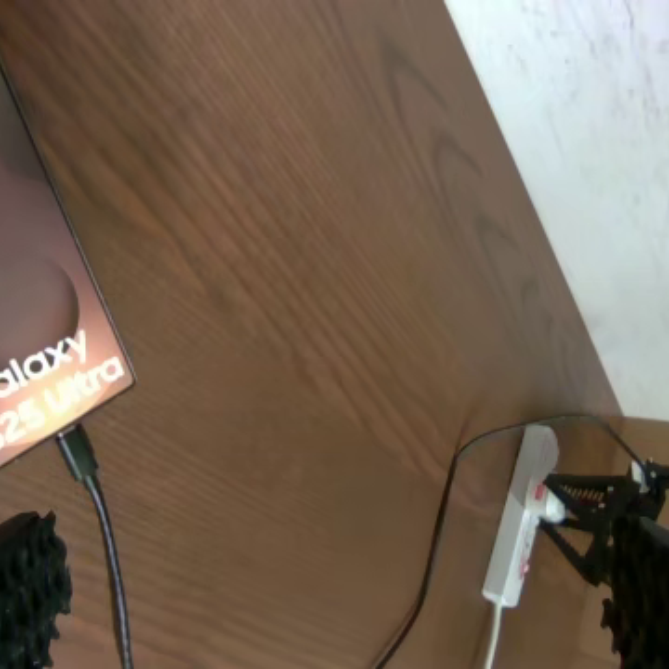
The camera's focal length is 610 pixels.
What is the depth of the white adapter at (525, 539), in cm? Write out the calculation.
Real size ≈ 20.3 cm
Opposite edges: (508, 606), (554, 434)
Size in pixels = √((554 − 508)² + (606 − 434)²) = 178 px
Distance = focal length × real size ÷ size in pixels = 610 × 20.3 ÷ 178 = 69.6 cm
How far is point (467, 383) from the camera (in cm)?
59.6
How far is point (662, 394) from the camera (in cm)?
101.1
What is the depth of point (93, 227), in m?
0.280
